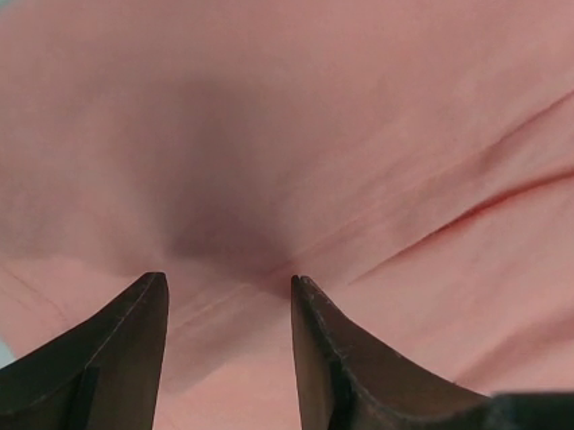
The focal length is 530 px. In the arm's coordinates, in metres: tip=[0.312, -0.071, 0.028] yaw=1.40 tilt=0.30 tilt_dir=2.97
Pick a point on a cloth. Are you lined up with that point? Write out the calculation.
Cloth: at (289, 70)
Going straight down, the gripper lands at: (229, 249)
Offset right in the image ≈ 0.016 m
Offset up in the image ≈ 0.055 m
Image right, in the arm's axes = (cos(yaw), sin(yaw)) = (cos(1.40), sin(1.40)) = (0.170, 0.985)
Image up, in the arm's axes = (-sin(yaw), cos(yaw)) = (-0.985, 0.170)
Move = offset right * image right + offset up * image up = 0.016 * (0.170, 0.985) + 0.055 * (-0.985, 0.170) = (-0.051, 0.025) m
Goal = tip + move = (0.312, -0.071) + (-0.051, 0.025) = (0.261, -0.046) m
Distance to move = sqrt((-0.051)^2 + 0.025^2) = 0.057 m
Lined up (within 0.02 m)? 0.057 >= 0.02, so no
